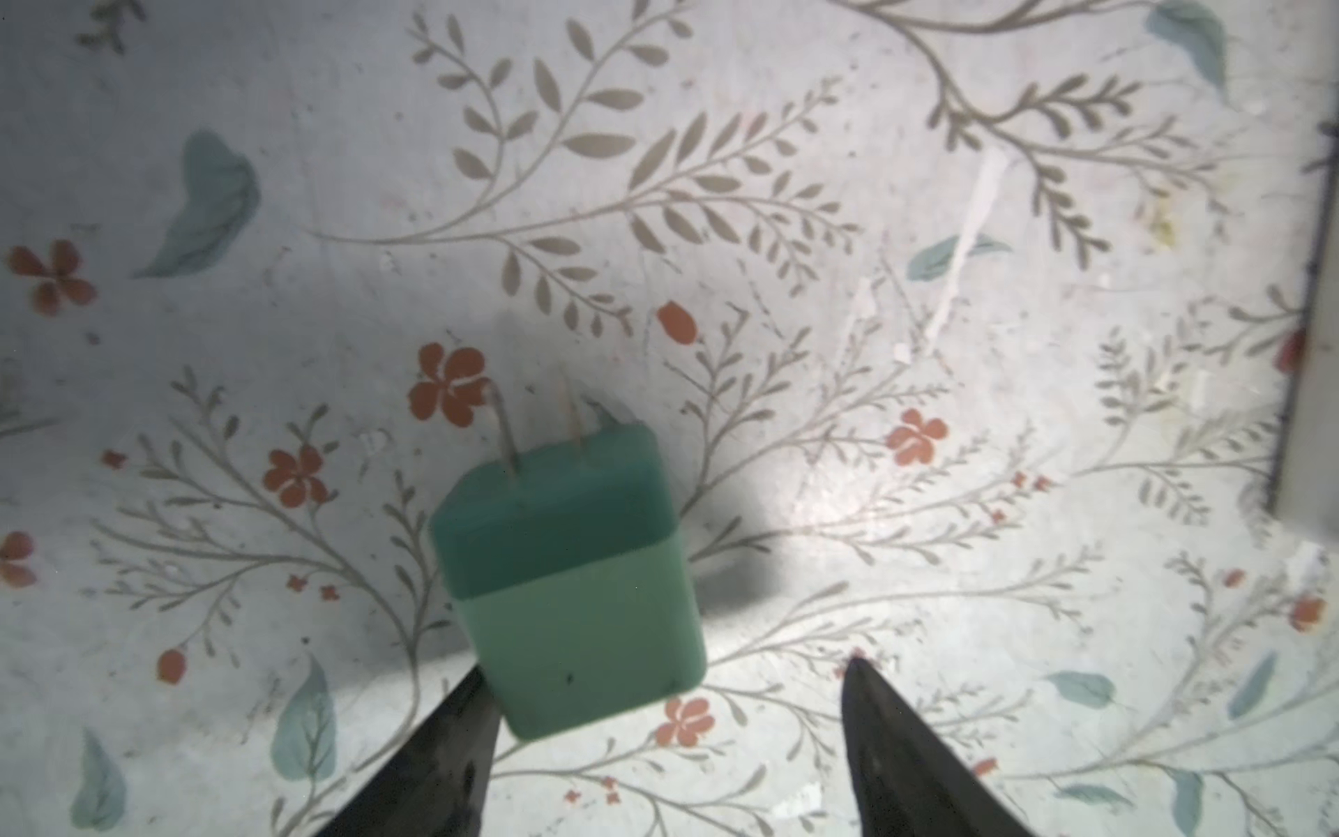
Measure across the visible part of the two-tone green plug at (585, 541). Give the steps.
True span ≈ 4.0 cm
Edges: (445, 585), (674, 514)
Span in the image = sqrt((674 - 445)^2 + (585 - 514)^2) = 240 px
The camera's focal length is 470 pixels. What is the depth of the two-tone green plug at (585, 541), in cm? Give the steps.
Depth = focal length * true span / span in the image = 470 * 4.0 / 240 = 7.8 cm
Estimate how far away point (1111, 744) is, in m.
0.142
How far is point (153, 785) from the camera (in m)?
0.106
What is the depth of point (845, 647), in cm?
12.2
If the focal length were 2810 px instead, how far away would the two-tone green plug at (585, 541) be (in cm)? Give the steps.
Depth = focal length * true span / span in the image = 2810 * 4.0 / 240 = 46.8 cm
